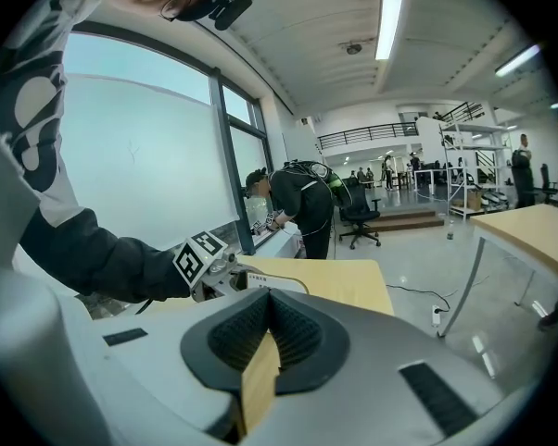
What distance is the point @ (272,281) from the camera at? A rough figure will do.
22 centimetres.
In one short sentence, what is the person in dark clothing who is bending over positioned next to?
The person bending over is next to the window.
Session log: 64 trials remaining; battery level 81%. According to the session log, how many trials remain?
64 trials
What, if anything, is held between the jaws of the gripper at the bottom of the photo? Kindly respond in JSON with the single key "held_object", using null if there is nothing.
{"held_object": null}
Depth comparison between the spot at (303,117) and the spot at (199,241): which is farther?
The spot at (303,117).
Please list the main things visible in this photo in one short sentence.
The photo shows people, windows, tables, a black office chair, a white shelving rack, a staircase and a black-and-white patterned marker.
